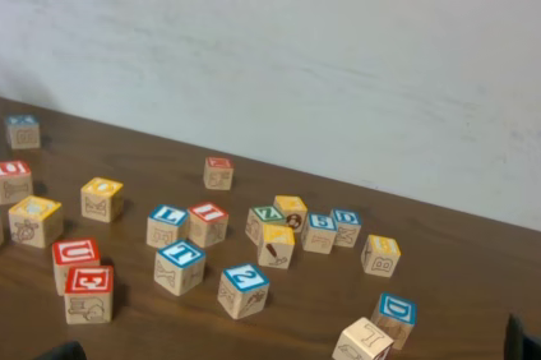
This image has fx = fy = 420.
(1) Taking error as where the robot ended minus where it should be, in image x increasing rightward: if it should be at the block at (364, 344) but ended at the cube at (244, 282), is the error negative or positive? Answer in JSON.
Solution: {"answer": "negative"}
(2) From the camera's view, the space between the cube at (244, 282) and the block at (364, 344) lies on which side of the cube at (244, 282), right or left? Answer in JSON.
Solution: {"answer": "right"}
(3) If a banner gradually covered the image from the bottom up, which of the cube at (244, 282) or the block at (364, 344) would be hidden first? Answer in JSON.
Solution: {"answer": "the block"}
